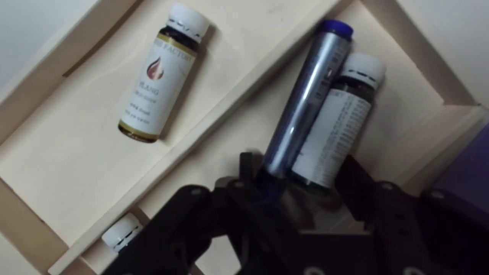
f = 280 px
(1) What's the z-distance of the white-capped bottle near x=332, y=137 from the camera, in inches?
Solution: 6.0 in
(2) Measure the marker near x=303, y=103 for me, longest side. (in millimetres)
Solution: 90 mm
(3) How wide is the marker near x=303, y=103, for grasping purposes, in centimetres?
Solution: 1.8 cm
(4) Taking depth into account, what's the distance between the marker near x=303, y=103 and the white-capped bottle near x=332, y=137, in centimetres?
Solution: 2.4 cm
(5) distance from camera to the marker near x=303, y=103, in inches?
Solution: 6.0 in
